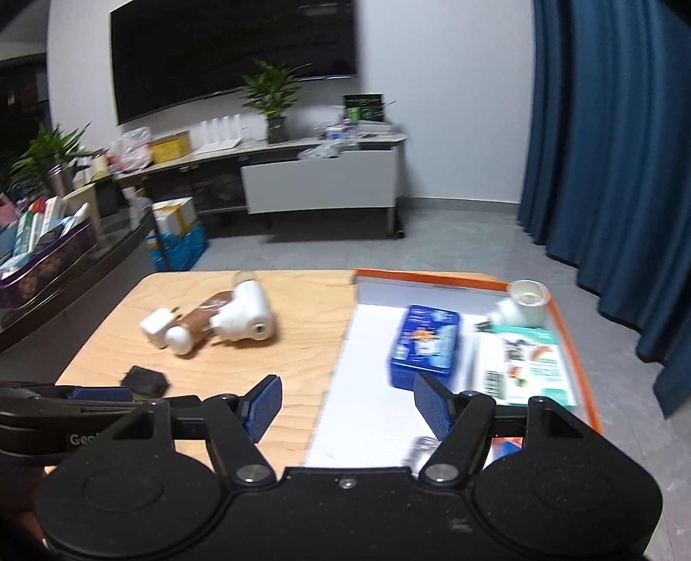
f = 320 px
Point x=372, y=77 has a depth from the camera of 129 centimeters.
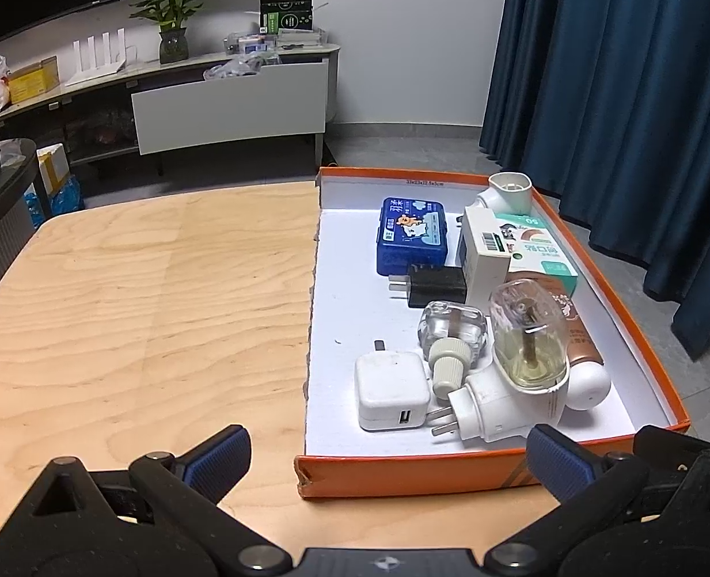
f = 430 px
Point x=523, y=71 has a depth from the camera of 137 centimeters.
